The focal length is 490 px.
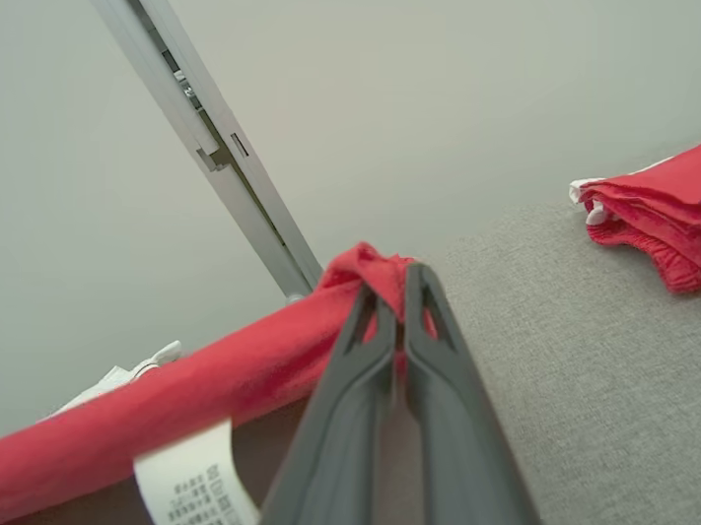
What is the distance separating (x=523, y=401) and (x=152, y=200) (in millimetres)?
627

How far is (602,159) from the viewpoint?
0.691 m

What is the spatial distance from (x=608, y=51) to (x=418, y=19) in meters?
0.264

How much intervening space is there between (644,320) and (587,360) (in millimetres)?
39

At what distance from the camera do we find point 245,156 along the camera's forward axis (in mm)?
695

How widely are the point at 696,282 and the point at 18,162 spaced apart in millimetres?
794

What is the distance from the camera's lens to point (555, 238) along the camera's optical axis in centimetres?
35.0

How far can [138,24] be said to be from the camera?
0.617 m

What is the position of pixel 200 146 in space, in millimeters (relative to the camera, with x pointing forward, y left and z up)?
(691, 207, 162)

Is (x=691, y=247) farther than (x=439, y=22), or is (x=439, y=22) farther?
(x=439, y=22)

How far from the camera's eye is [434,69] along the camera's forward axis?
0.640 meters

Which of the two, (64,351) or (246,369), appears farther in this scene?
(64,351)

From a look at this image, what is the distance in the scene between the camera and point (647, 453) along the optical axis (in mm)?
194

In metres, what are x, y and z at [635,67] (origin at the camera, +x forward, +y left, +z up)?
(0.635, -0.393, 0.269)

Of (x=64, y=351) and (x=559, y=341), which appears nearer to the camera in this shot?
(x=559, y=341)

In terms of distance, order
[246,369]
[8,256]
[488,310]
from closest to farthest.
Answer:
[246,369] → [488,310] → [8,256]

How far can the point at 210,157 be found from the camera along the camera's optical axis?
2.293 feet

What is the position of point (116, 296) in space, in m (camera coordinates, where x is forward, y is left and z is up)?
(0.791, 0.363, -0.054)

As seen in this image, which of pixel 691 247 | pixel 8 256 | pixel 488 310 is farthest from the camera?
pixel 8 256

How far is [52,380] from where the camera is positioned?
0.865 metres

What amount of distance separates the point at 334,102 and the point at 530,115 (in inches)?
10.82

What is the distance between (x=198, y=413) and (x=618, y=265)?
0.880 ft

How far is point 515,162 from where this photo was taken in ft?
2.275
